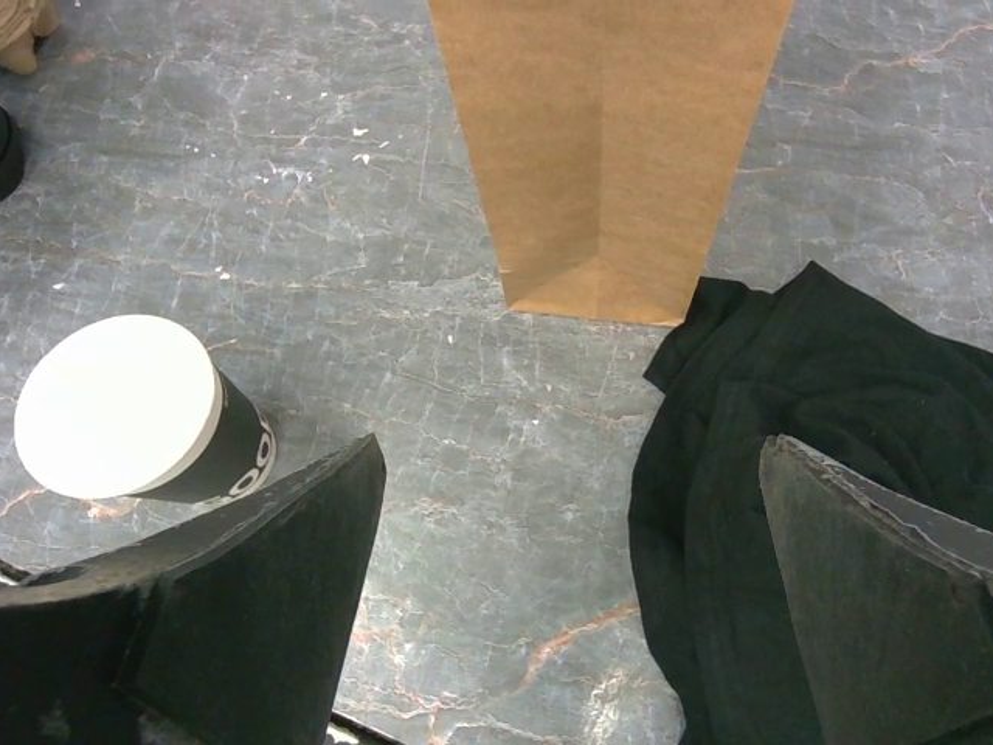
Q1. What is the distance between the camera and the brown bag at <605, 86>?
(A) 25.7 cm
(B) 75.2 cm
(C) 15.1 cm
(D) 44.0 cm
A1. A

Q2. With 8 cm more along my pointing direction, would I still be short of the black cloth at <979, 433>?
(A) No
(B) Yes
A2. B

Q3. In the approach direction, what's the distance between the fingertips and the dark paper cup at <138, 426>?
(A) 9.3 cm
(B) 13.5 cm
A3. A

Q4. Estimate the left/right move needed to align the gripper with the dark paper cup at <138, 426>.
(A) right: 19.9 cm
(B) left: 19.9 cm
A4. B

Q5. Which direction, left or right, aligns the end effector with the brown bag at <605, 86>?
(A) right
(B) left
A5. A

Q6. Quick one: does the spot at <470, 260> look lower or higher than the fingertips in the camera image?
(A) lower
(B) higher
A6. B

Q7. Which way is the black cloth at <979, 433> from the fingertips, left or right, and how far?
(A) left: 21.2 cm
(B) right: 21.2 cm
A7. B

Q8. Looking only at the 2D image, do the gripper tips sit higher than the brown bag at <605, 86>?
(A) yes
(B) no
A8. B

